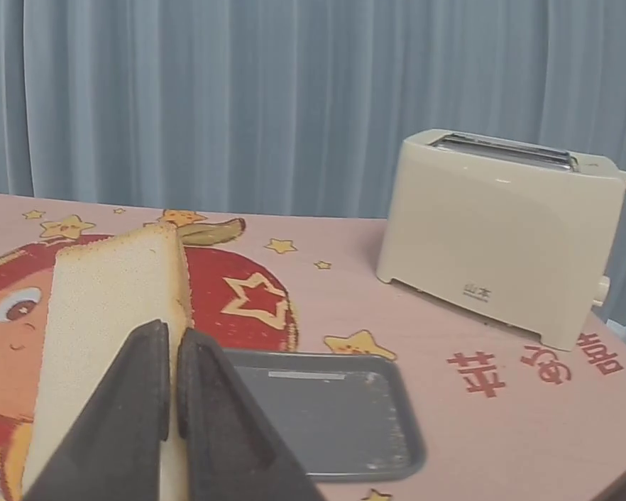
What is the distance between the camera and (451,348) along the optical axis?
1.192 feet

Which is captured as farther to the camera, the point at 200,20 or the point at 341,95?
the point at 341,95

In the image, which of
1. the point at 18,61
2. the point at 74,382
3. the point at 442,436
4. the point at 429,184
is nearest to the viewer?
the point at 74,382

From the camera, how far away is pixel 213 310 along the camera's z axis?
36.7cm

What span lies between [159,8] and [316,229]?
2.518 feet

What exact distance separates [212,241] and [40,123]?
0.841 meters

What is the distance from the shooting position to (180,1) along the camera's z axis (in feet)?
2.618

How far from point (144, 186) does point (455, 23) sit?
1053mm

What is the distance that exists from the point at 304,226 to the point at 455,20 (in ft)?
2.712

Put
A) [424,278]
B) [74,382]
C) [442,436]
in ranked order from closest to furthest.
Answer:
[74,382] < [442,436] < [424,278]

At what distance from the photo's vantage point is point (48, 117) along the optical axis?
86.8 centimetres

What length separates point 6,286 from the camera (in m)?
0.317

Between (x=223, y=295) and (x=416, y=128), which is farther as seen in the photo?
(x=416, y=128)

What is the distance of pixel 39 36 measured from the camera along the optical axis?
0.741 m

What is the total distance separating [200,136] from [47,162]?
511 mm

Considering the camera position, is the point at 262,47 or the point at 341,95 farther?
the point at 341,95

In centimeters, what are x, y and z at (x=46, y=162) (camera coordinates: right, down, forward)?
(-81.4, -24.0, 92.4)

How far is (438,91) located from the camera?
103.9 centimetres

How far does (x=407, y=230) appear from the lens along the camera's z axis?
41.6 centimetres

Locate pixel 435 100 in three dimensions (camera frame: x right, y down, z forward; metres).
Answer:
(0.375, -0.407, 1.051)

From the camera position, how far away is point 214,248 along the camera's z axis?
0.478 metres

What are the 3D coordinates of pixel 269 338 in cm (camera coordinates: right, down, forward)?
(-3.7, 8.0, 34.7)

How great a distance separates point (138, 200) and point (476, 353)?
3.389 ft
